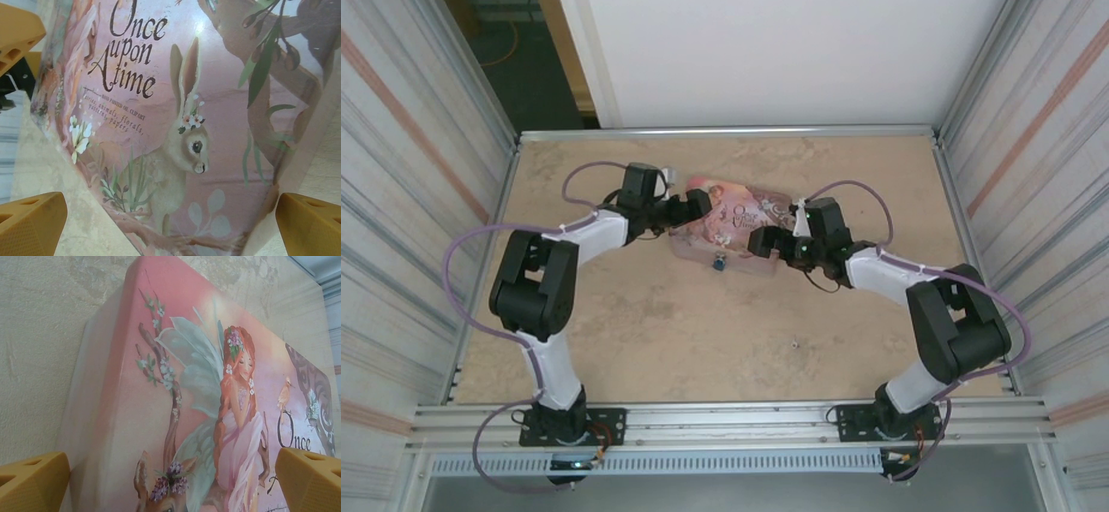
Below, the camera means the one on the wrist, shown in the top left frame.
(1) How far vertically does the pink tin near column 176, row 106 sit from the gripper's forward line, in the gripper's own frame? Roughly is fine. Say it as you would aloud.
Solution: up: four centimetres
